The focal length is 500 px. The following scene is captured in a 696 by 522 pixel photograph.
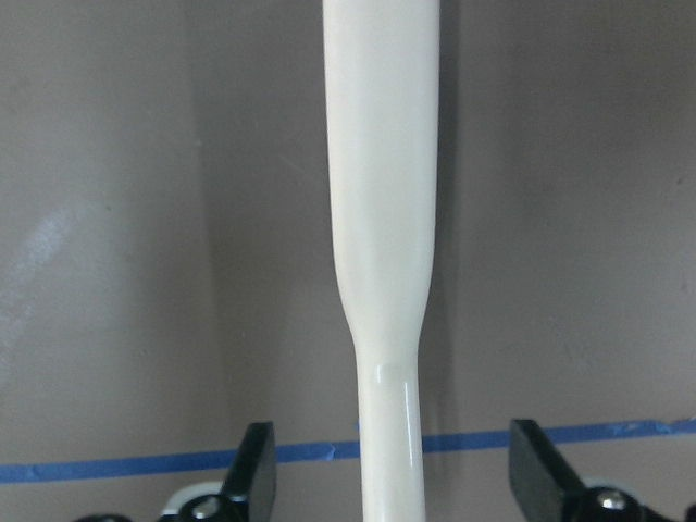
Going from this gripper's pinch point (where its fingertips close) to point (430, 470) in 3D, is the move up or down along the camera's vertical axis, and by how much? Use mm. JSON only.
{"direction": "down", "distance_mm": 53}

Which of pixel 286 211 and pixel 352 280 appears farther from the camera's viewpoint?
pixel 286 211

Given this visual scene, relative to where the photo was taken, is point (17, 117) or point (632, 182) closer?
point (17, 117)

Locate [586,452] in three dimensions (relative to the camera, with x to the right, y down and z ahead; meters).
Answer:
(0.128, 0.103, 0.273)

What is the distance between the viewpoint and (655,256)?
25.0 centimetres

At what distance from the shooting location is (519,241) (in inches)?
9.58

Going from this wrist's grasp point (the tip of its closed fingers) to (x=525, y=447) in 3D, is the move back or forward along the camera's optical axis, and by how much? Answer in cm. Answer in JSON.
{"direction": "back", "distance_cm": 2.6}

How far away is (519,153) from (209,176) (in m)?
0.142

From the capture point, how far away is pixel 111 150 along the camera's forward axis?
8.66 inches

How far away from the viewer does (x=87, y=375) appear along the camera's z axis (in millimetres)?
243

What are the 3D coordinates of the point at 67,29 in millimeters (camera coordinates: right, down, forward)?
(-117, -96, 208)

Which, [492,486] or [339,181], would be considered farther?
[492,486]

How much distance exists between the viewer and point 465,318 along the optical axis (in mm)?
250

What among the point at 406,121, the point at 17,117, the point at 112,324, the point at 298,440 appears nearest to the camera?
the point at 406,121

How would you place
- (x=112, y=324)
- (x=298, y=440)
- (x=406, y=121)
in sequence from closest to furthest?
(x=406, y=121), (x=112, y=324), (x=298, y=440)

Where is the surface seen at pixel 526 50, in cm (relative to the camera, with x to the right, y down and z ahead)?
(7.8, -9.4, 22.3)

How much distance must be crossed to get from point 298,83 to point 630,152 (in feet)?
0.517

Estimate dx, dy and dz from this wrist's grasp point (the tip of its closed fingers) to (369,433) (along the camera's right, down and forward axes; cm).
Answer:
(-0.5, 0.9, 3.7)

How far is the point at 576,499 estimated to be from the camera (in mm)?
109

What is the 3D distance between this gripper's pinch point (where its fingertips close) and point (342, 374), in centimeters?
9.4

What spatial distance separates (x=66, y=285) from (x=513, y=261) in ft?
0.692

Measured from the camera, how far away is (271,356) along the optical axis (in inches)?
9.74

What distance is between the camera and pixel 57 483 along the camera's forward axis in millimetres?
254

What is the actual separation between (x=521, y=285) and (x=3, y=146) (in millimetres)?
244

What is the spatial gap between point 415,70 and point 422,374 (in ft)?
0.490

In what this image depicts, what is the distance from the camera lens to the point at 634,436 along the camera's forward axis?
27.3cm

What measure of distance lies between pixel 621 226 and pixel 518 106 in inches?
3.13
